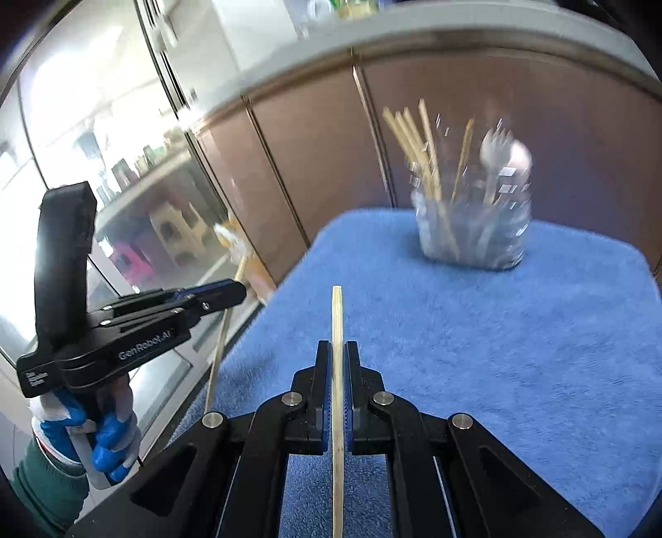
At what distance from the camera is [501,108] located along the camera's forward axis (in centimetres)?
22.1

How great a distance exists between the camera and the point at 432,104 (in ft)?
0.89

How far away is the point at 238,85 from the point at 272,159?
0.19 meters

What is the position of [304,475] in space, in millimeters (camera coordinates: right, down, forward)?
(-28, 169, 175)

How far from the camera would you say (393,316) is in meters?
0.28

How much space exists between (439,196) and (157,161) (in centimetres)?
93.3

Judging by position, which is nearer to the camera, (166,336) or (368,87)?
(166,336)

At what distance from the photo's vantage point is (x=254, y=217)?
2.258ft

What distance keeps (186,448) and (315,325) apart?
0.26 m

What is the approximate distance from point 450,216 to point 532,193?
6.97 inches

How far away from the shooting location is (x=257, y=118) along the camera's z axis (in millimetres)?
427

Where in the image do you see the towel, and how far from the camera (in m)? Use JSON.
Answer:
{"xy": [516, 331], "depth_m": 0.206}

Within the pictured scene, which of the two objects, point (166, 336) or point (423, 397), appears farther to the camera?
point (423, 397)

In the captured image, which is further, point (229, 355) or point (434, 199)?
point (229, 355)

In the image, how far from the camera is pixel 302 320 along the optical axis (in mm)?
311

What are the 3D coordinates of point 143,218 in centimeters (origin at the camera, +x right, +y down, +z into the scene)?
(-68.4, -22.4, 69.1)

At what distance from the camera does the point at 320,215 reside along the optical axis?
0.55 m

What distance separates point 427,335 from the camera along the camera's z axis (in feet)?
0.80

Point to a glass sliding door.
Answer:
[104,145]
